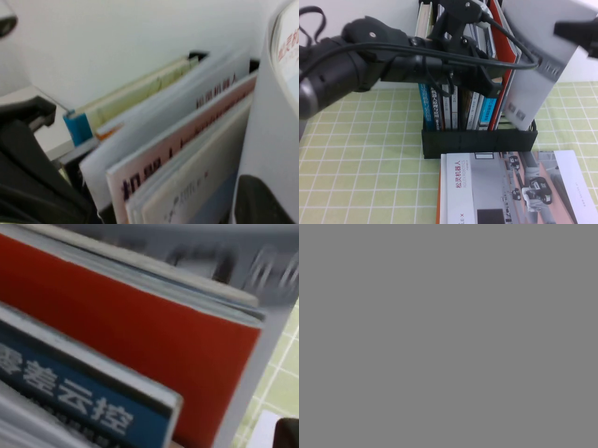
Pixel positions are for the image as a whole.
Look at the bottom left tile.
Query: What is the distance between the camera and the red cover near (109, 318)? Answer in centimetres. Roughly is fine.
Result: ~15 centimetres
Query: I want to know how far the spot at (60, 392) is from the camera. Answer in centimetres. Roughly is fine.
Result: ~13 centimetres
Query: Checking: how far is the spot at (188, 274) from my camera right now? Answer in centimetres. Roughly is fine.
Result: ~14 centimetres
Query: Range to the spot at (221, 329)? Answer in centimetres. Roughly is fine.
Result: ~14 centimetres
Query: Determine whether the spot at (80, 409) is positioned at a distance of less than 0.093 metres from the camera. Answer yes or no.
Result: No
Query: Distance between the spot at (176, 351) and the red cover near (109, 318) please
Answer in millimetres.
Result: ~23 millimetres
